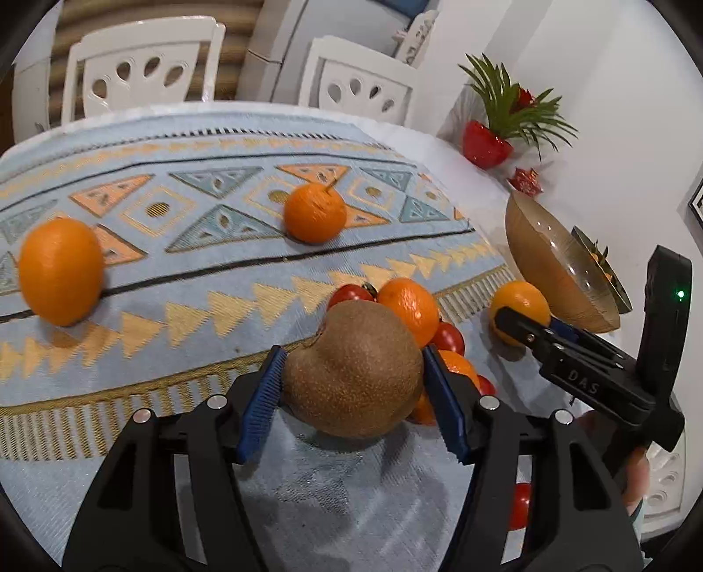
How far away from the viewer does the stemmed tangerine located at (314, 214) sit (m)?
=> Roughly 0.174 m.
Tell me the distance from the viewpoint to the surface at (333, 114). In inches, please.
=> Roughly 19.0 in.
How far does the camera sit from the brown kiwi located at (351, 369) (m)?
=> Roughly 0.094 m.
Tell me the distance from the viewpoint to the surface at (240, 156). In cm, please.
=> Roughly 22.7 cm.
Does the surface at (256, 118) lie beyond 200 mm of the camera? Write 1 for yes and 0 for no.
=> 1
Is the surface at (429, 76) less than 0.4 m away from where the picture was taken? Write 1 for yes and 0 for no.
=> 0
